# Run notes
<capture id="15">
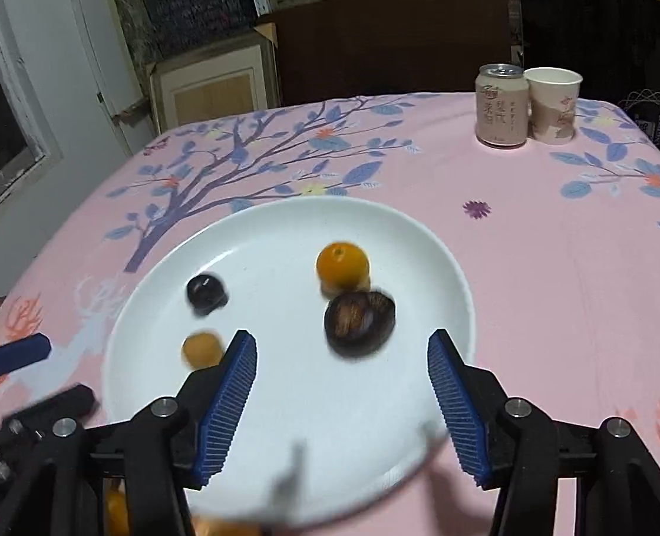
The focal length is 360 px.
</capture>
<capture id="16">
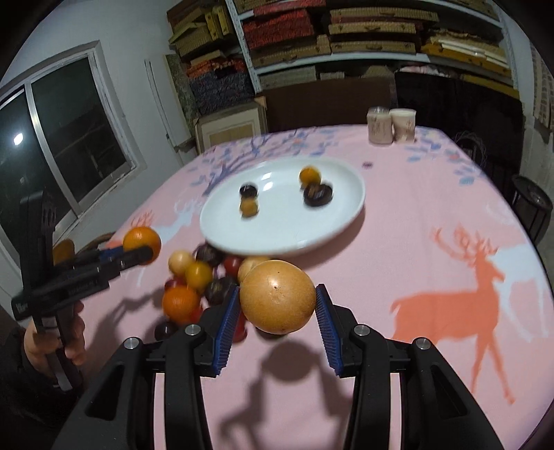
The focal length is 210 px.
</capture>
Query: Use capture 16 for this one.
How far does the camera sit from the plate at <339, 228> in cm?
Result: The camera is separated from the plate at <339, 228> by 23.1 cm.
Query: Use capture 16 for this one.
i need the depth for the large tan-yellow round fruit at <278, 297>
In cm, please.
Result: The range from the camera to the large tan-yellow round fruit at <278, 297> is 10.4 cm.
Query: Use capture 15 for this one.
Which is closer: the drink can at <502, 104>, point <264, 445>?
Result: Measured from the camera, the closer of the drink can at <502, 104> and point <264, 445> is point <264, 445>.
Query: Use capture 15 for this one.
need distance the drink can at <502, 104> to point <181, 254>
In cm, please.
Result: The distance separating the drink can at <502, 104> and point <181, 254> is roughly 36.4 cm.
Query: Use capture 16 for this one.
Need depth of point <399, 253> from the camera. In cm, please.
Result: Along the camera's viewing axis, point <399, 253> is 22.4 cm out.
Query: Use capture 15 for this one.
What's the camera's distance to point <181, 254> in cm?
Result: The picture puts point <181, 254> at a depth of 30.0 cm.
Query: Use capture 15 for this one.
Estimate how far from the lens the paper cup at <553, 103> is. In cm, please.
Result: The paper cup at <553, 103> lies at roughly 32.3 cm from the camera.
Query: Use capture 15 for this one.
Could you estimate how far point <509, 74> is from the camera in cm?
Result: Point <509, 74> lies at roughly 32.4 cm from the camera.
